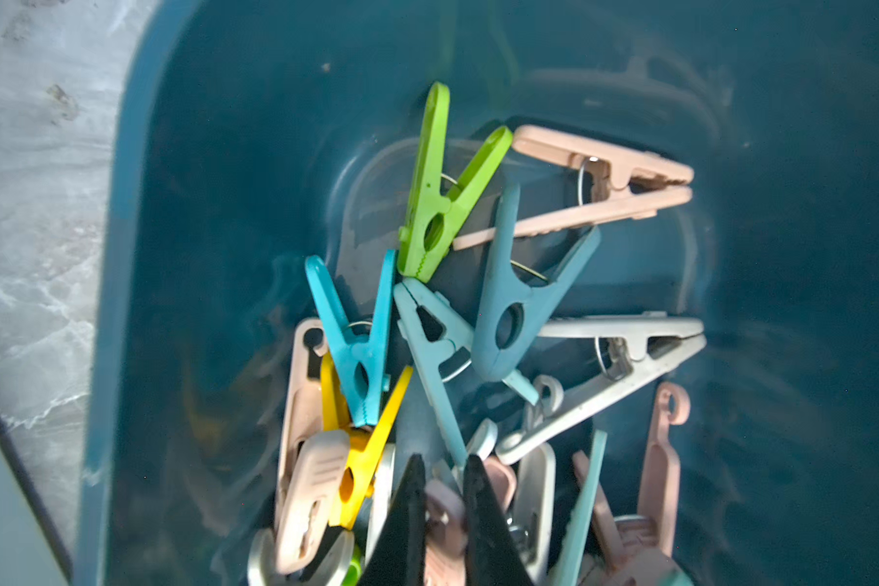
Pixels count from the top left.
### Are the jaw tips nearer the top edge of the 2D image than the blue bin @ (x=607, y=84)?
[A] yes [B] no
B

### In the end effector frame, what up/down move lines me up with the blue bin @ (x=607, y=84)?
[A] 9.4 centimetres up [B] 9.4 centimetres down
A

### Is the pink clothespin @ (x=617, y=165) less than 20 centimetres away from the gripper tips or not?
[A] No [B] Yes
B

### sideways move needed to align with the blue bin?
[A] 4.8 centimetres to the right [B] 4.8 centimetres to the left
A

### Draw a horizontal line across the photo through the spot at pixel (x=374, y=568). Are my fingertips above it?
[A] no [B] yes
B

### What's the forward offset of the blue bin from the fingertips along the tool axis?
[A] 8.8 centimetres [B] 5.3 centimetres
B

